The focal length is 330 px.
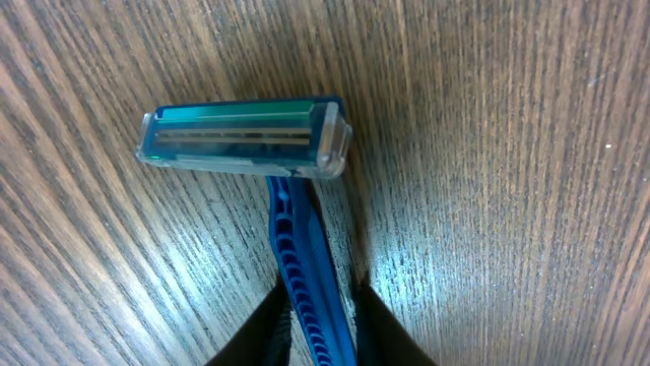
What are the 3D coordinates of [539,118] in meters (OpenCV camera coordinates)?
(0.048, -0.015, 0.073)

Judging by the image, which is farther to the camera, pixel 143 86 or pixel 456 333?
pixel 456 333

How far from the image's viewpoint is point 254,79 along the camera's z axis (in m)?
0.07

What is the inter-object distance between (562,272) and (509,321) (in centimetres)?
2.3

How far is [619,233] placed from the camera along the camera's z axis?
0.289 ft

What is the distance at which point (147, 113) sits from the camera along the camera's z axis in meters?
0.07

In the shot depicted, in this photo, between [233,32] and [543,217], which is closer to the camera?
[233,32]

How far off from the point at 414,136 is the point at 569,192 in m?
0.04

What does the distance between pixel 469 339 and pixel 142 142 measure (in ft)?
0.37

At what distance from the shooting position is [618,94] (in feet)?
0.23

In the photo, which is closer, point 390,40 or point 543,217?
point 390,40

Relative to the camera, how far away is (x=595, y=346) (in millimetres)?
111

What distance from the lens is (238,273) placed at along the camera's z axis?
0.304ft

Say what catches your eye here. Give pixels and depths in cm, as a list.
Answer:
- blue razor (244, 137): 5.9 cm

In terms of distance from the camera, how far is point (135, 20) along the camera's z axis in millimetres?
62

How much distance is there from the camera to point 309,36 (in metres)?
0.06

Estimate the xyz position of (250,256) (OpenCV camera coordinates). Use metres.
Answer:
(-0.020, 0.020, 0.090)
